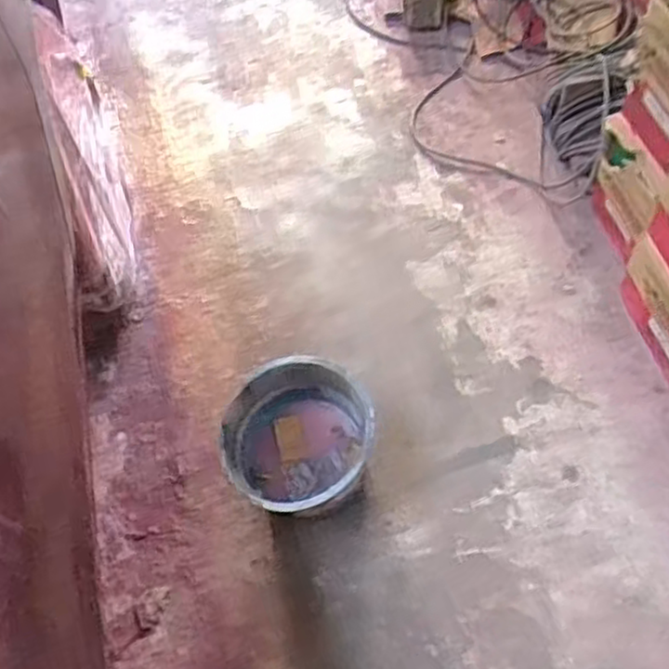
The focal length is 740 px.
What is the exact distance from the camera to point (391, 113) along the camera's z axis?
5.236 ft

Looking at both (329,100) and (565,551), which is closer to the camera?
(565,551)

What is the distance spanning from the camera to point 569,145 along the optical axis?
1421mm

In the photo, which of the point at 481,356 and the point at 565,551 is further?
the point at 481,356

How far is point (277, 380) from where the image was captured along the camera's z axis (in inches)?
50.48

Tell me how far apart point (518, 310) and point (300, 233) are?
483 millimetres

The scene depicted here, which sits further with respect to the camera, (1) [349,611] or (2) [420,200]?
(2) [420,200]

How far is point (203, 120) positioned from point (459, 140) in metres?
0.58

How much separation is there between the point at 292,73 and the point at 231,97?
0.15m

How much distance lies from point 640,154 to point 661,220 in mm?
113

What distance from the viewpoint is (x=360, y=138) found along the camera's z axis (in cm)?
155.8

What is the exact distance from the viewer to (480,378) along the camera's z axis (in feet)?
4.66

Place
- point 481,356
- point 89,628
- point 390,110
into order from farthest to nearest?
point 390,110
point 481,356
point 89,628

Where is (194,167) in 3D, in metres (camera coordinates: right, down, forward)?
(-0.314, -0.375, 1.660)

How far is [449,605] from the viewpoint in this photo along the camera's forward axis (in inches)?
50.52

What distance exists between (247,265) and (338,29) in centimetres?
58.6

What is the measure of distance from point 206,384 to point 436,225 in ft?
1.88

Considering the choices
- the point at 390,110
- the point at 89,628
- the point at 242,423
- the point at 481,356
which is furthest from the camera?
the point at 390,110

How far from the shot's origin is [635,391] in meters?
1.32

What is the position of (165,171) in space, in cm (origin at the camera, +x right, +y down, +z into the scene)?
(-37.7, -36.5, 165.4)

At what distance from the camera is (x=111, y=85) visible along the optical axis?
173.0 cm

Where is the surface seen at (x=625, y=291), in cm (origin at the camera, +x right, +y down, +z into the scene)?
(54.2, -8.0, 137.2)

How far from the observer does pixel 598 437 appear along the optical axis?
133.7 centimetres
